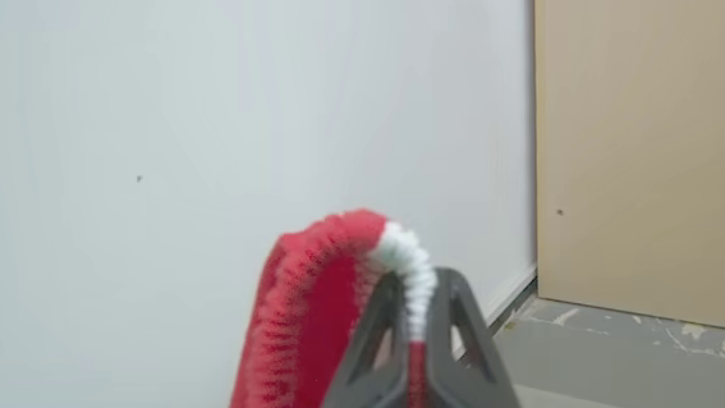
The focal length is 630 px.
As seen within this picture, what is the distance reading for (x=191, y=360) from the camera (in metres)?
0.651

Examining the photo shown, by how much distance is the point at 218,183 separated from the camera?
0.663 metres

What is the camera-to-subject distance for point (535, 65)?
1169 mm

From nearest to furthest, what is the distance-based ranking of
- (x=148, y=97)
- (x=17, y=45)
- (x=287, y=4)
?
1. (x=17, y=45)
2. (x=148, y=97)
3. (x=287, y=4)

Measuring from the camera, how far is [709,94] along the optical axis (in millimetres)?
1001

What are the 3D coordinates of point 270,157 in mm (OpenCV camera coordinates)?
(-99, -50, 710)

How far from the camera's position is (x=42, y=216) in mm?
526

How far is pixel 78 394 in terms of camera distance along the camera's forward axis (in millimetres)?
556

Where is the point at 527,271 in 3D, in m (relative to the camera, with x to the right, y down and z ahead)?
(0.349, 0.141, 1.273)

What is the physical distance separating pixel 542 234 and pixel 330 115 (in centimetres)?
64.7

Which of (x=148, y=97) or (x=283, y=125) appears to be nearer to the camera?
(x=148, y=97)

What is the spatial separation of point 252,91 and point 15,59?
23.8 cm

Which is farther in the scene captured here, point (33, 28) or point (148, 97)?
point (148, 97)

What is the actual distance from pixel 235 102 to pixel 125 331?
0.253 meters

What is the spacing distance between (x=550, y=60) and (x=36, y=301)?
937mm

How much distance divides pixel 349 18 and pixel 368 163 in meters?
0.180

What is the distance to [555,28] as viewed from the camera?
1.129 metres

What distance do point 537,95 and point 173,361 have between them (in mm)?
829

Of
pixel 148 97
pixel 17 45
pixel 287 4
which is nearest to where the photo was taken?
pixel 17 45

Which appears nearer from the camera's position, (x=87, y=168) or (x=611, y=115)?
(x=87, y=168)

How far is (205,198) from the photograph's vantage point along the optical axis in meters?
0.653

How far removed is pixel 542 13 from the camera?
1138 mm

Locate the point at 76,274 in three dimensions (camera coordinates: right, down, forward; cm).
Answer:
(-24.5, 6.2, 55.1)
